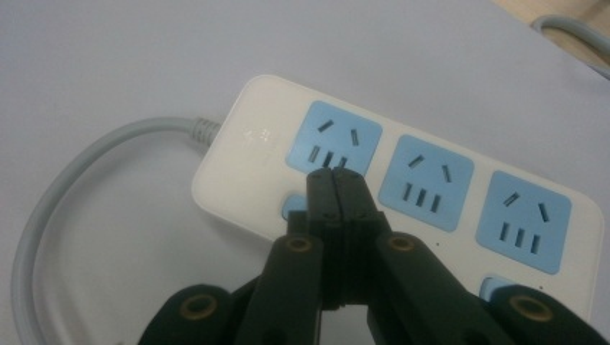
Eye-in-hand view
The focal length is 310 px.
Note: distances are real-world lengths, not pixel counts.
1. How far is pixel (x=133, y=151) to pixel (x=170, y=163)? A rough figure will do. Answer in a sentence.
Taking depth into account, pixel (x=133, y=151) and pixel (x=170, y=163) are 0.02m apart.
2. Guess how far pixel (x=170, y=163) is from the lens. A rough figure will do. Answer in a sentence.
Pixel (x=170, y=163) has a depth from the camera of 0.17m.
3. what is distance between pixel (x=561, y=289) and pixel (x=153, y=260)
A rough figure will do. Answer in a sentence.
The distance separating pixel (x=561, y=289) and pixel (x=153, y=260) is roughly 0.18m.
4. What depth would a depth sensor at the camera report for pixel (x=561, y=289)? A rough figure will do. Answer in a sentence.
The depth of pixel (x=561, y=289) is 0.12m.
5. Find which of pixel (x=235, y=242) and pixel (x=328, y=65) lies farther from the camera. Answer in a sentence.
From the camera's viewpoint, the farther of pixel (x=235, y=242) and pixel (x=328, y=65) is pixel (x=328, y=65).
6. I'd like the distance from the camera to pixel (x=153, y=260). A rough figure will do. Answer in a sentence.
The range from the camera to pixel (x=153, y=260) is 0.15m.
